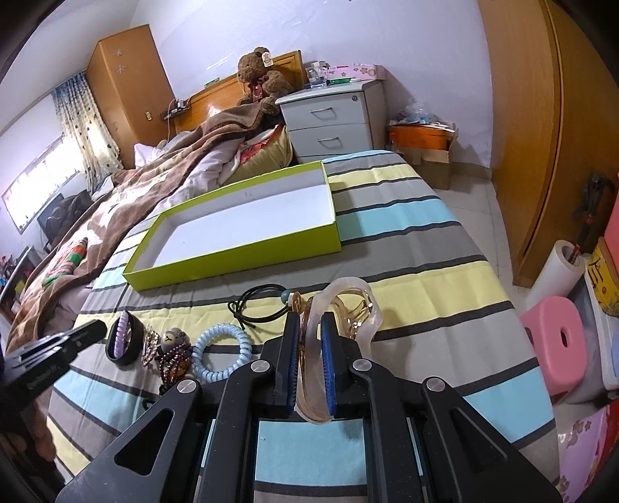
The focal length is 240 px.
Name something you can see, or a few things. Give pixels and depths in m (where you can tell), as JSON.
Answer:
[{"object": "pale blue coil band", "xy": [223, 354]}, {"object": "green tray", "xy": [240, 252], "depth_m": 0.217}, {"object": "bead", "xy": [286, 296]}, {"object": "striped bench", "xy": [445, 240], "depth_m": 0.196}]

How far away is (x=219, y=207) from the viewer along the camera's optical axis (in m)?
0.35

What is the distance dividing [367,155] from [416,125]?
34.76 inches

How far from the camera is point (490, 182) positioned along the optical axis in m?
1.03

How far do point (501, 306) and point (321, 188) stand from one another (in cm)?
25.8

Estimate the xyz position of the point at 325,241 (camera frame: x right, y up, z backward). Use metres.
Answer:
(0.015, 0.016, -0.213)

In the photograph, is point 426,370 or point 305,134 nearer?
point 426,370

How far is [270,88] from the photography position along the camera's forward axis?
95.1 cm

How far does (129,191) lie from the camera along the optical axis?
40.30 inches

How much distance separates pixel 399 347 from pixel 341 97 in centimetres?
95.1

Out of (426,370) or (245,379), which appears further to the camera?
(426,370)

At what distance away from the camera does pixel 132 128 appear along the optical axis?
144.6cm

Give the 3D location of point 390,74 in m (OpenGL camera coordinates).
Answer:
(0.442, 0.995, -0.937)

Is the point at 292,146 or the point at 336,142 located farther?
the point at 292,146

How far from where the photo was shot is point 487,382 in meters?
0.10

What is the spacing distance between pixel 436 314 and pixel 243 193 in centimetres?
29.7

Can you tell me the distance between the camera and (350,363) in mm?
82

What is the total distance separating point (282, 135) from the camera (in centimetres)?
102.2
